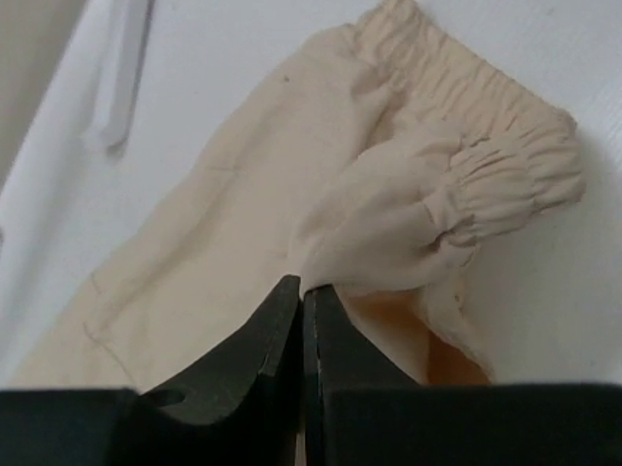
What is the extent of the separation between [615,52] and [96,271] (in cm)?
40.7

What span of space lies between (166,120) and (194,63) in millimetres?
52

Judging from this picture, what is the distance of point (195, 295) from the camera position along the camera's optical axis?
40.6 centimetres

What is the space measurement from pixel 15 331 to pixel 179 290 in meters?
0.273

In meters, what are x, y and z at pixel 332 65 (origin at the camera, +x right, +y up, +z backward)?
(0.013, 0.099, -0.338)

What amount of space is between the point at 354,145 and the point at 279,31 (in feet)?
0.432

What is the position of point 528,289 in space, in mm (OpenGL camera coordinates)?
(105, -27, -276)

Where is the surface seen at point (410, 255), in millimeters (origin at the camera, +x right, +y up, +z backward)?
(34, -8, -198)

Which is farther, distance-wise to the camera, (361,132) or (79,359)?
(79,359)

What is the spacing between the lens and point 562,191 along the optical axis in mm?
240

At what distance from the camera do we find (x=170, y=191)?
1.482 ft

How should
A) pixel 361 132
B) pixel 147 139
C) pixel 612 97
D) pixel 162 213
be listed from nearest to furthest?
1. pixel 612 97
2. pixel 361 132
3. pixel 162 213
4. pixel 147 139

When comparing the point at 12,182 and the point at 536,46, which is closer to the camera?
the point at 536,46

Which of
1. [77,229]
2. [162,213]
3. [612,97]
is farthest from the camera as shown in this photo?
[77,229]

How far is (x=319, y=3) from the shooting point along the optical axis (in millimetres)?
381

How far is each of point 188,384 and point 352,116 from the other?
262 millimetres

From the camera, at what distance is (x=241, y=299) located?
0.377 m

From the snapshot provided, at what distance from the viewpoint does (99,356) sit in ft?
1.520

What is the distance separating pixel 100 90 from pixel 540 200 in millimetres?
399

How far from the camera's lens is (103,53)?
1.649 ft

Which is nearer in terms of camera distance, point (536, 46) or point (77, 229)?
point (536, 46)

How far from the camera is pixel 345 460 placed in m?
0.031

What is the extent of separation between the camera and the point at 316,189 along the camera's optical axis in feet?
1.114
